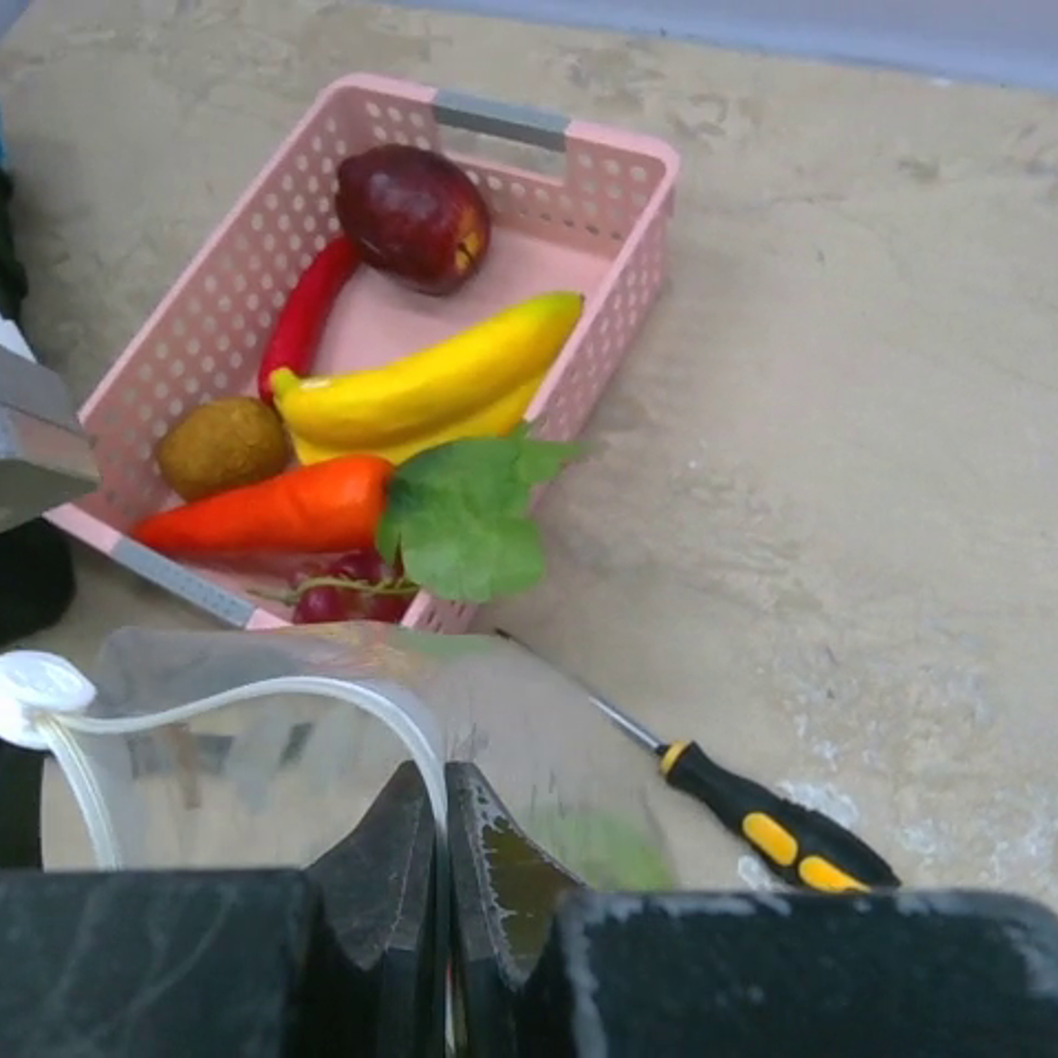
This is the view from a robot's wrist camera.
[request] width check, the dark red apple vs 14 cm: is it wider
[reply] nope
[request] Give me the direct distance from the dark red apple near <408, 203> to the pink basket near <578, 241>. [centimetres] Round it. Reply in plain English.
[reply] Roughly 10 cm in a straight line.
